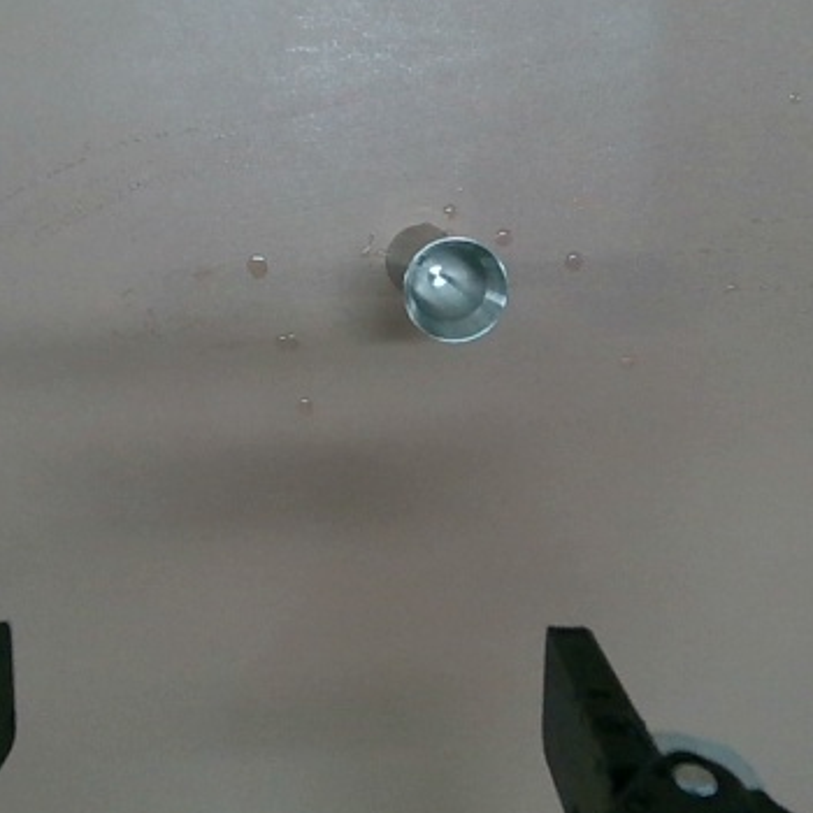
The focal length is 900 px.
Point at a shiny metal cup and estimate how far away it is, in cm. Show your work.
Location: (454, 279)
Edges: (405, 302), (496, 256)
Size in pixels = √((496 − 405)² + (302 − 256)²) = 102 px
Actual size ≈ 4.7 cm
Depth = focal length × actual size ÷ size in pixels = 900 × 4.7 ÷ 102 = 41.5 cm
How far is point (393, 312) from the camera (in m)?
0.521
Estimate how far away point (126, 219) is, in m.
0.505
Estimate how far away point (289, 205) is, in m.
0.507
